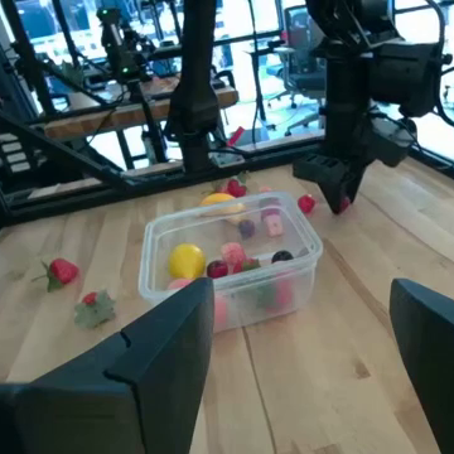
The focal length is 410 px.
In the pointing direction, the distance still to close between the jaws and the lemon located at [188, 260] is 30.4cm.
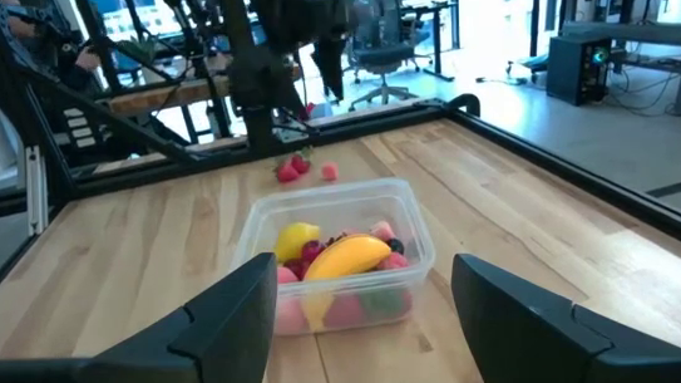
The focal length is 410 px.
In the pointing direction, the distance still to close between the jaws and the pink berry located at [381, 225] is 28.5cm.
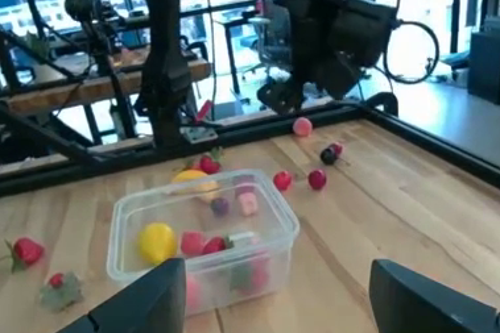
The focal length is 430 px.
In the pointing direction, the distance still to close between the jaws and the lemon located at [158, 240] is 31.4cm.
